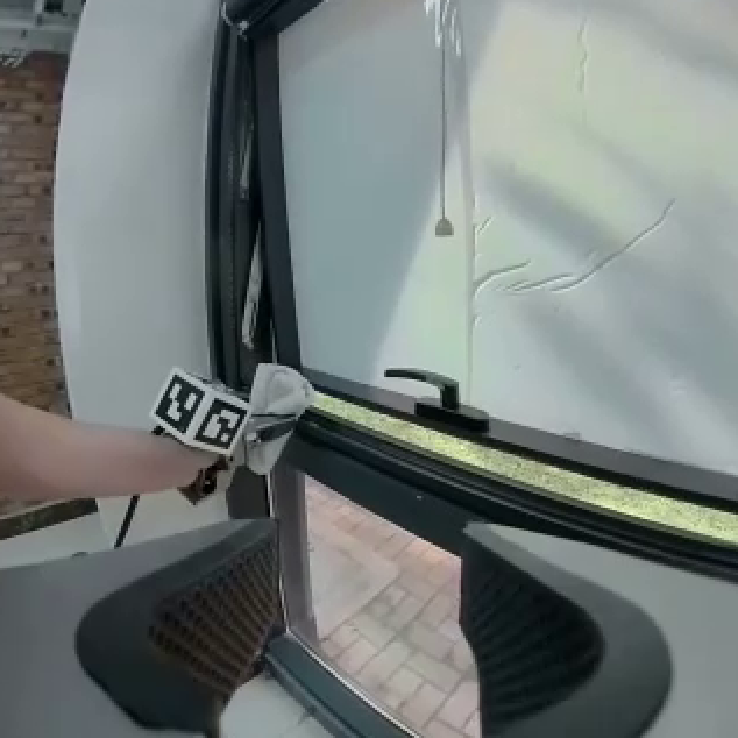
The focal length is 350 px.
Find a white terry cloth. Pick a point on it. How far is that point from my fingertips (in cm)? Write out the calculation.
Where the fingertips would meet: at (356, 522), depth ≈ 10.7 cm
White terry cloth: at (278, 396), depth ≈ 48.5 cm
Forward = object depth − fingertip depth = 48.5 − 10.7 = 37.8 cm
Right of the fingertips ≈ -13.3 cm
Down from the fingertips ≈ 0.4 cm
Distance = √(forward² + right² + down²) = √(37.8² + (-13.3)² + 0.4²) = 40.1 cm
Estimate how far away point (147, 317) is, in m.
0.54
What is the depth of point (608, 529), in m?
0.26
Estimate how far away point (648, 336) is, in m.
0.32
